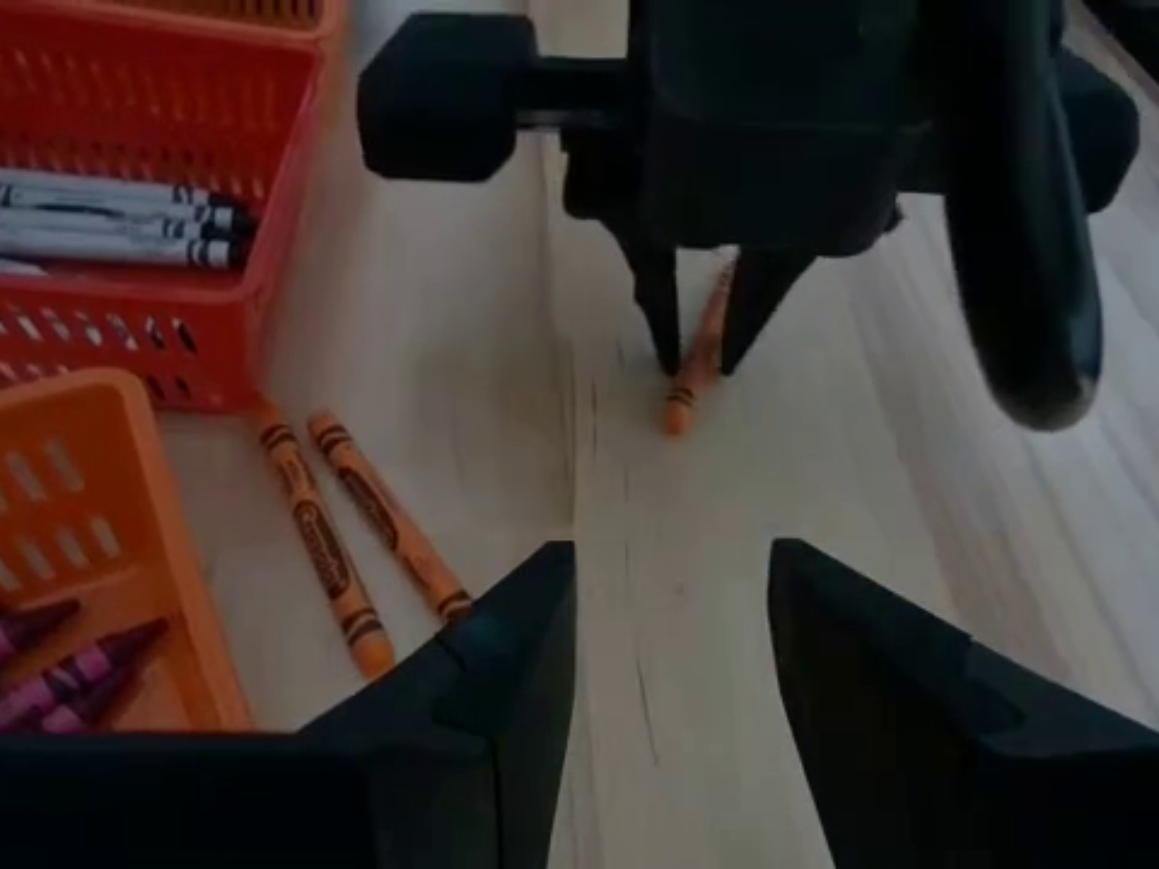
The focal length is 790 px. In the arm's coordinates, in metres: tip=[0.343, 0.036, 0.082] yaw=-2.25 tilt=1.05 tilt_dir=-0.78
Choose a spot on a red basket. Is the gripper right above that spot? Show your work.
Red basket: pixel (177, 97)
Spot straight below the gripper: (566, 770)
Offset right in the picture ≈ -0.136 m
Offset up in the picture ≈ 0.184 m
Picture right, in the arm's axes = (cos(yaw), sin(yaw)) = (cos(-2.25), sin(-2.25)) = (-0.628, -0.778)
Picture up, in the arm's axes = (-sin(yaw), cos(yaw)) = (0.778, -0.628)
Move = offset right × picture right + offset up × picture up = -0.136 × (-0.628, -0.778) + 0.184 × (0.778, -0.628) = (0.229, -0.010) m
Goal = tip + move = (0.343, 0.036) + (0.229, -0.010) = (0.572, 0.026) m
Distance to move = √(0.229² + (-0.010)²) = 0.229 m
Lined up (within 0.02 m)? 0.229 ≥ 0.02, so no
